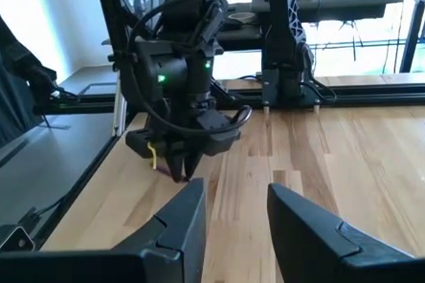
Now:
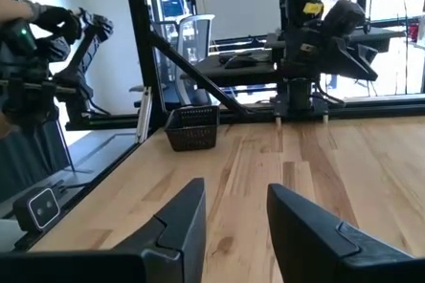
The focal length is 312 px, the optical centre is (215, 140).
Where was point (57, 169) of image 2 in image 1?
[31, 126]
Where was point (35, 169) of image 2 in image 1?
[7, 128]
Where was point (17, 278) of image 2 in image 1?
on the gripper
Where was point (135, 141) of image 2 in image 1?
[112, 134]
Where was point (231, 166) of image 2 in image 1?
[218, 176]
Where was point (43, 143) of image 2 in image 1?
[12, 100]
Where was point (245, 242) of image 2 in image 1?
out of view
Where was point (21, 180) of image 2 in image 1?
out of view
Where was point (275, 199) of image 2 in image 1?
on the gripper
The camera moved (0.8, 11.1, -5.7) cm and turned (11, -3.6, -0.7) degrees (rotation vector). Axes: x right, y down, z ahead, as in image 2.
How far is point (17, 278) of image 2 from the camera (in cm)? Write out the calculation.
Same point in image 1: it moves with the camera, so can't triangulate
Depth ≈ 3.6 cm
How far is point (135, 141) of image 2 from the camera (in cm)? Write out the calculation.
Same point in image 1: (112, 134)
Lens distortion: small
Corrected for the turn = (112, 134) rotated by (-11, 3.6, 0.7) degrees = (132, 193)
Shift in y = 193 - 141 = 52 px
Pixels from centre = 193 - 140 = 53 px
Depth = (focal length · move down - pixels from centre · move ahead) / shift = (312 · 11.1 - 53 · (-5.7)) / 52 = (3463.2 - (-302.1)) / 52 = 3765.3 / 52 = 72.4 cm
